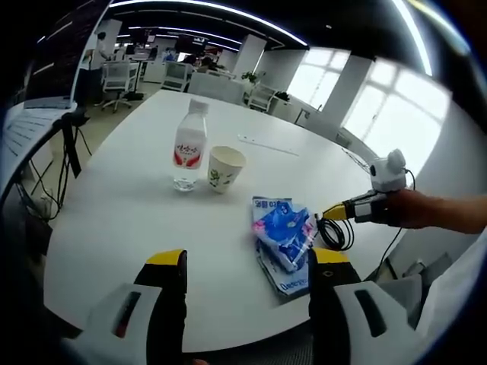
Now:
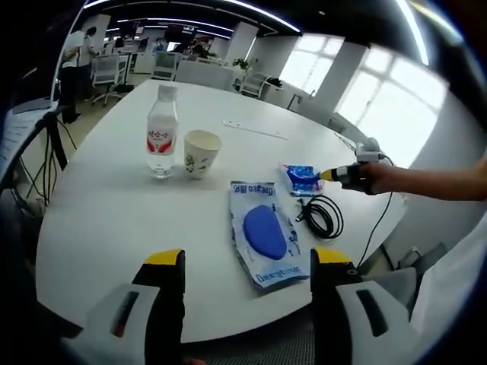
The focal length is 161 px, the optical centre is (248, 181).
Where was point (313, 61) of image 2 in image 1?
[320, 76]
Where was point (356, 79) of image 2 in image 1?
[362, 93]
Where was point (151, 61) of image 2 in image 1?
[161, 70]
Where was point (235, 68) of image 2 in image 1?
[244, 81]
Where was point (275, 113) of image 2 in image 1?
[288, 129]
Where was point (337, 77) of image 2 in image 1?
[343, 92]
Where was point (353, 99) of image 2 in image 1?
[359, 113]
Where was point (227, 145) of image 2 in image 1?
[245, 161]
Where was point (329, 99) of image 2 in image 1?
[335, 113]
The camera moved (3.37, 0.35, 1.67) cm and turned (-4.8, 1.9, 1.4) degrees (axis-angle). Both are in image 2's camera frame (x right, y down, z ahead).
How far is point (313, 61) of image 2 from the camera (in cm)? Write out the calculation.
In image 1: (320, 76)
Lens distortion: too large to triangulate
Estimated depth ≈ 282.7 cm
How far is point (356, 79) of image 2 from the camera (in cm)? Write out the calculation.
In image 1: (362, 93)
Lens distortion: too large to triangulate
Estimated depth ≈ 200.6 cm
